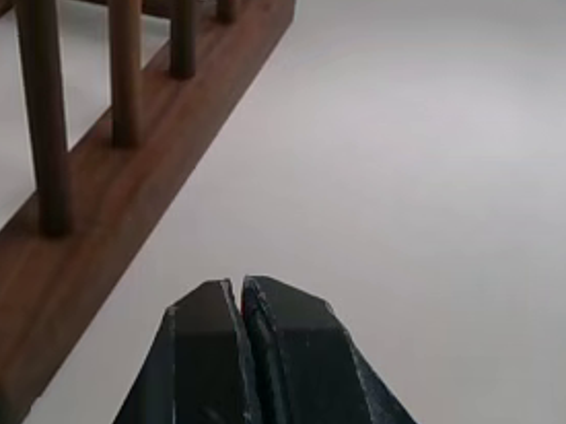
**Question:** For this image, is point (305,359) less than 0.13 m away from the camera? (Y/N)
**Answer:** Y

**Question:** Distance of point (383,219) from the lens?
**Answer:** 0.223 m

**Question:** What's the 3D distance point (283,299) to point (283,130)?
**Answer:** 0.165 m

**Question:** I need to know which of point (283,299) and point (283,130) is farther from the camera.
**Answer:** Point (283,130)

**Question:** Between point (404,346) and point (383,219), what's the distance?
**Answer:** 0.044 m

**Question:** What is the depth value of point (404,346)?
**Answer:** 0.191 m

